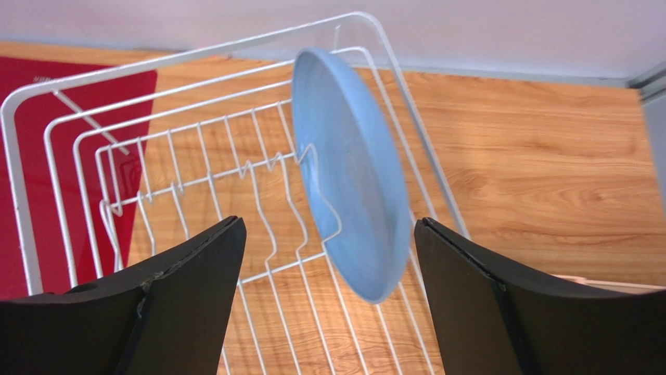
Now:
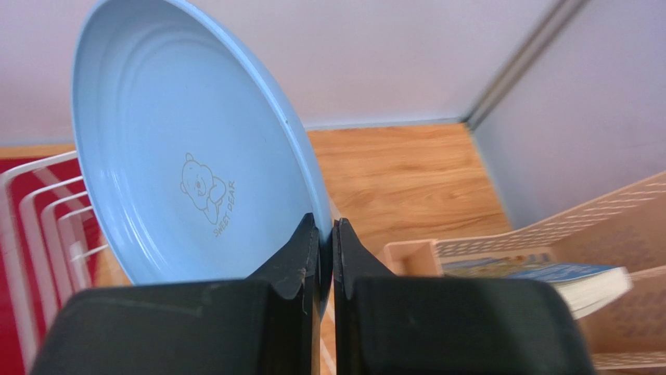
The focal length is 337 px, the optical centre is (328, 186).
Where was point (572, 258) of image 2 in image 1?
out of view
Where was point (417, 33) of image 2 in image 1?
out of view
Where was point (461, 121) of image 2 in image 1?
[631, 85]
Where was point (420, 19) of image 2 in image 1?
out of view
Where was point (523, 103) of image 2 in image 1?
out of view
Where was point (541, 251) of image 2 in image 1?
out of view
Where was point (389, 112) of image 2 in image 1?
[532, 59]
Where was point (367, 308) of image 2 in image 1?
on the gripper
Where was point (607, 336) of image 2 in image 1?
out of view
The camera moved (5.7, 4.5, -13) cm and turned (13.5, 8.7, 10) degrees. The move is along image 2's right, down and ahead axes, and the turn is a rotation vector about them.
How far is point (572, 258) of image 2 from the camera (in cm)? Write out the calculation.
Match in image 1: out of view, so can't triangulate
Depth by eye ≈ 51.1 cm
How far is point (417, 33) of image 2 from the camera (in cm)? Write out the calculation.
Match in image 1: out of view, so can't triangulate
Depth by eye ≈ 47.2 cm
